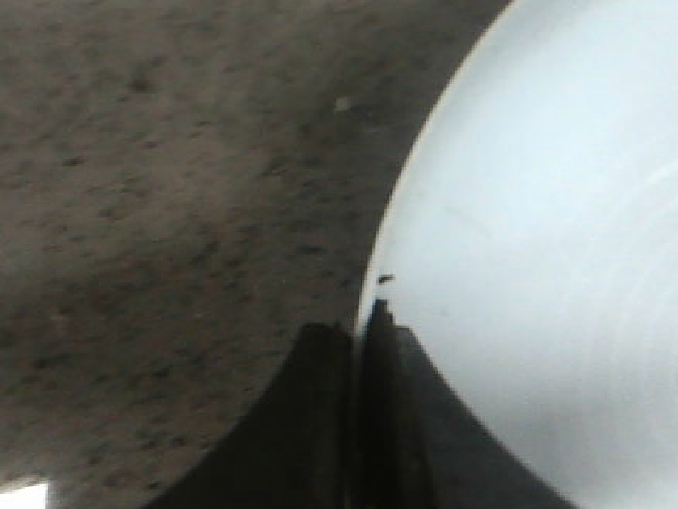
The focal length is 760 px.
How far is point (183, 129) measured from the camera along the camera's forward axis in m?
0.193

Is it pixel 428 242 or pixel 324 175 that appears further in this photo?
pixel 324 175

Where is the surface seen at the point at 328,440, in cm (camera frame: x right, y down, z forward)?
(-0.1, 2.1, 8.6)

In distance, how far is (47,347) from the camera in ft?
0.599

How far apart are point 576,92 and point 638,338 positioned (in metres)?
0.056

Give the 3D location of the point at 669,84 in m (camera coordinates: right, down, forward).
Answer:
(0.072, -0.037, 0.161)

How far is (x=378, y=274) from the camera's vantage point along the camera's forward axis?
147 millimetres

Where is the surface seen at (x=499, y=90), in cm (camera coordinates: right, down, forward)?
(3.2, -3.3, 15.0)

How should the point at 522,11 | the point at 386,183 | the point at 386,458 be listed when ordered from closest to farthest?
the point at 386,458 < the point at 522,11 < the point at 386,183

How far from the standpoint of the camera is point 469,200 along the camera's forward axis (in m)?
0.151

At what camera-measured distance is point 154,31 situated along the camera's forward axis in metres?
0.193

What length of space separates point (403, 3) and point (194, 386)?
11.7 cm

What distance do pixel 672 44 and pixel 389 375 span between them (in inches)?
4.17

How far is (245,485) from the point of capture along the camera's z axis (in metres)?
0.075

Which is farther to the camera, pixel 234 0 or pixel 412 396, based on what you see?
pixel 234 0

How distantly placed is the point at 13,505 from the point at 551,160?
142mm

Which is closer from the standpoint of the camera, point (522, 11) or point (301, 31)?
point (522, 11)

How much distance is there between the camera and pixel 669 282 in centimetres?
16.8

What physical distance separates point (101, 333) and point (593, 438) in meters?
0.115

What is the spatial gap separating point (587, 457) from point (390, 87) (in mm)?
106

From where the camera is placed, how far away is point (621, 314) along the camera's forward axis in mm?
165

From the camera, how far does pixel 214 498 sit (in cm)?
7.3

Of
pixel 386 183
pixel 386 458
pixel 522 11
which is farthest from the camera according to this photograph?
pixel 386 183
